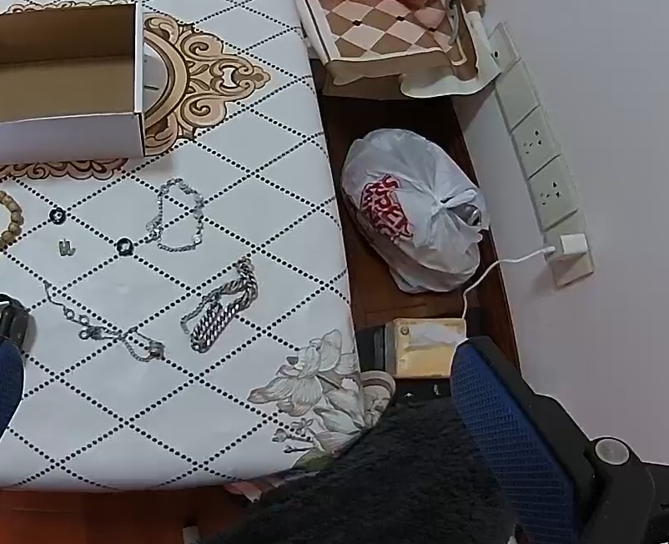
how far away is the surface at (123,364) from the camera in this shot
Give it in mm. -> The camera is 359 millimeters from the surface at (123,364).
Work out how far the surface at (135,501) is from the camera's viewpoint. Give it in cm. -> It's 70.1 centimeters away.
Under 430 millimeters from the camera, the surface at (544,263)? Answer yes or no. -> No
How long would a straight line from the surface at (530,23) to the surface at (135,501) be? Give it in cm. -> approx 96.6 centimeters
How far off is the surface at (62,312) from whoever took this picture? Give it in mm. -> It's about 355 millimeters away.
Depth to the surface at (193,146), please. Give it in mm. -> Maybe 424 millimeters.
